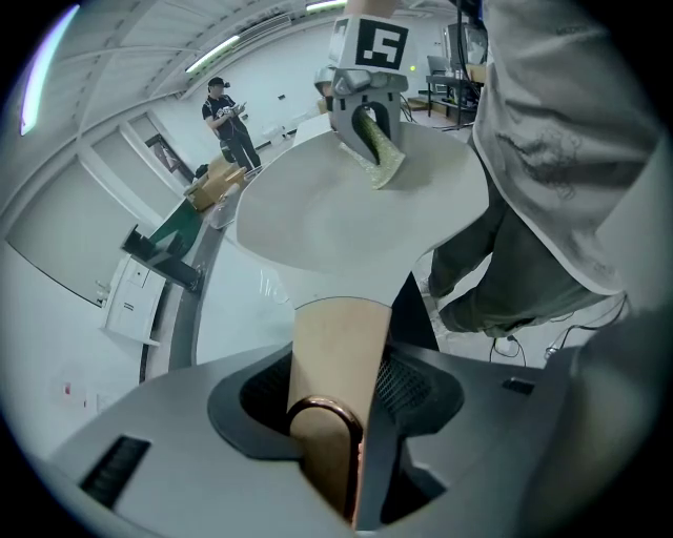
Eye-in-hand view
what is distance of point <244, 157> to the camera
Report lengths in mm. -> 2074 mm
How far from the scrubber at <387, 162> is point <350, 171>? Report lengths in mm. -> 93 mm
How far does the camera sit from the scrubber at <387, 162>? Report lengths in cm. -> 21.2 cm
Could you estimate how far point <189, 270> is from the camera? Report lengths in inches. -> 11.1 in
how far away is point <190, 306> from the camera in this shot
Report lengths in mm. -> 279 mm
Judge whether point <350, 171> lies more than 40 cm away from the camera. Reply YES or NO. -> NO
